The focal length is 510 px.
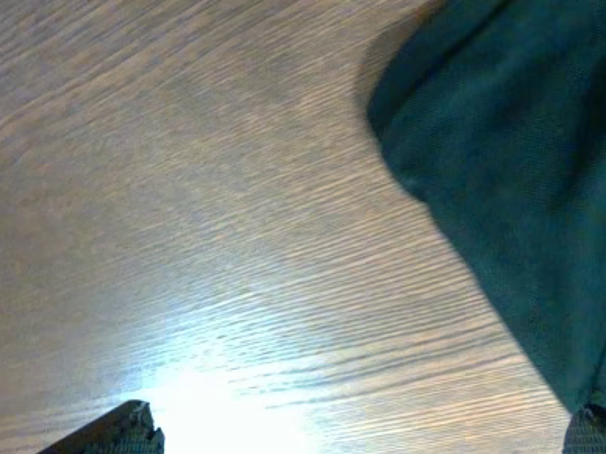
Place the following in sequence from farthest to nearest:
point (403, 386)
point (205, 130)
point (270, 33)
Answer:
point (403, 386), point (205, 130), point (270, 33)

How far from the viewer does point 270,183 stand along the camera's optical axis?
8.55 inches

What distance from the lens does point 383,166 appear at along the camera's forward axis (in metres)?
0.20

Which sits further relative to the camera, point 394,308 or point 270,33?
point 394,308

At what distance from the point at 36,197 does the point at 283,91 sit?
0.457ft

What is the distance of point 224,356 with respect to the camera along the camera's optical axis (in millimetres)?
265

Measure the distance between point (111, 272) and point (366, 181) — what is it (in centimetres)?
14.1

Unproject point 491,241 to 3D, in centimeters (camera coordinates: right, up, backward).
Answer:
(7.0, -0.5, -18.2)

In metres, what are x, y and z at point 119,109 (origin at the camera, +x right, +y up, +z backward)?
(-0.076, 0.049, -0.226)

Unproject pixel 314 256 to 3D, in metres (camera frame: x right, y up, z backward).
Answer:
(0.006, -0.013, -0.225)

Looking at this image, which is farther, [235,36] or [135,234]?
[135,234]

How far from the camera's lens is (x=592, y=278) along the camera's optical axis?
17.8 cm

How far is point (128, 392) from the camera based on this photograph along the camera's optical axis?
0.977ft

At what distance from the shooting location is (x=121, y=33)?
0.21 metres

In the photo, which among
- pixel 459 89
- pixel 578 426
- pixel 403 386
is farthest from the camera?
pixel 403 386

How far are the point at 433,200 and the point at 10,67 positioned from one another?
7.47 inches

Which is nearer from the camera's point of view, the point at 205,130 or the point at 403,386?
the point at 205,130

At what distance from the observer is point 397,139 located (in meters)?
0.17

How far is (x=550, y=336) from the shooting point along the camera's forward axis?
0.631 feet

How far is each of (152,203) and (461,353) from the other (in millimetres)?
156

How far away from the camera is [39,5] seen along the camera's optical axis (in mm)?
218

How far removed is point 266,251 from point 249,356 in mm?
62

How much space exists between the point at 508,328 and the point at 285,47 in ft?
0.46
